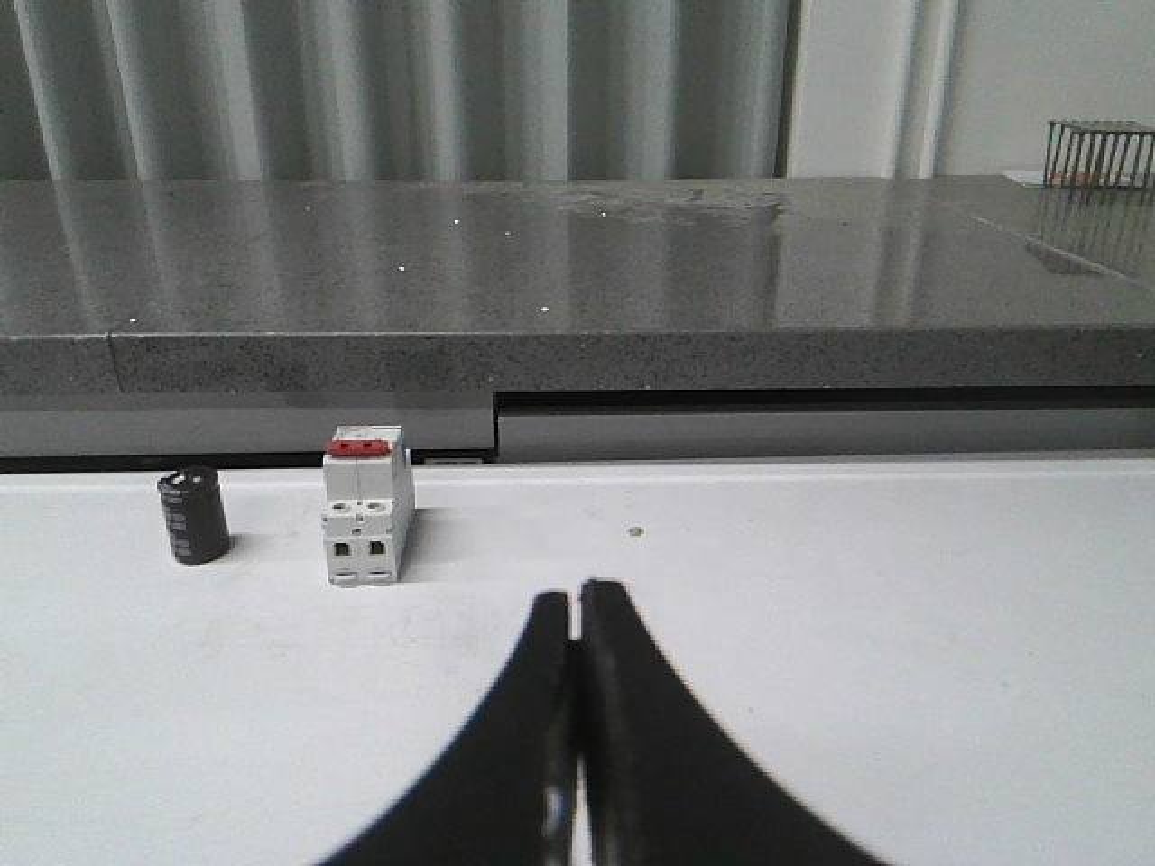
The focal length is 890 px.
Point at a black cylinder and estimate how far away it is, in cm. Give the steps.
Pixel: (190, 491)
Opposite edges: (184, 468), (205, 561)
Size in pixels = sqrt((205 - 184)^2 + (561 - 468)^2) = 95 px
Physical size: about 5.1 cm
Depth = focal length * physical size / size in pixels = 890 * 5.1 / 95 = 47.8 cm
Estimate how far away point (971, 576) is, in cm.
47.1
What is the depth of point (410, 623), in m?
0.433
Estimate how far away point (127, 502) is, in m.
0.541
